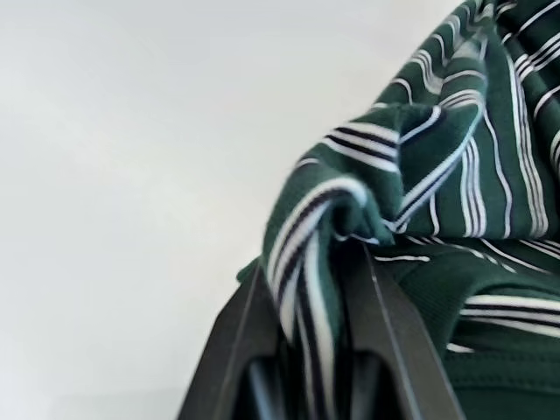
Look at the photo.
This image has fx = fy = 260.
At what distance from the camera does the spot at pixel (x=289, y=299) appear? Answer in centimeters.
I'd say 5.8 centimeters.
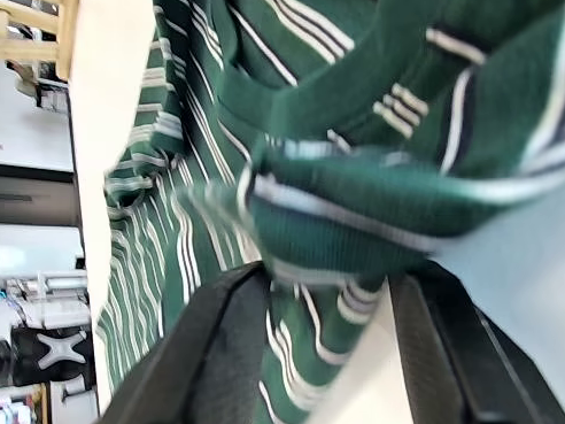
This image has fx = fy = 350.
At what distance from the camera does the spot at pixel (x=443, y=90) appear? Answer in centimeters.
I'd say 8.0 centimeters.
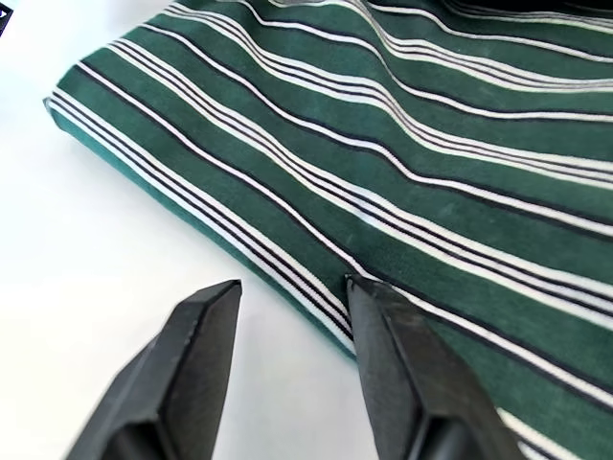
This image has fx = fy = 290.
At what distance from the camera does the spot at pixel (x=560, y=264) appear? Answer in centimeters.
I'd say 9.3 centimeters.
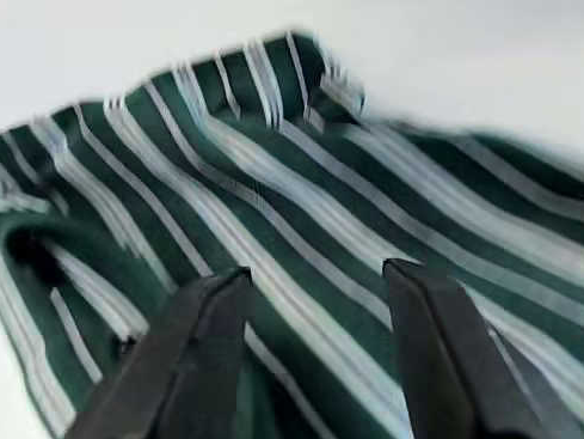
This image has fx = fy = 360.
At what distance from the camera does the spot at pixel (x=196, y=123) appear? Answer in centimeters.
I'd say 21.9 centimeters.
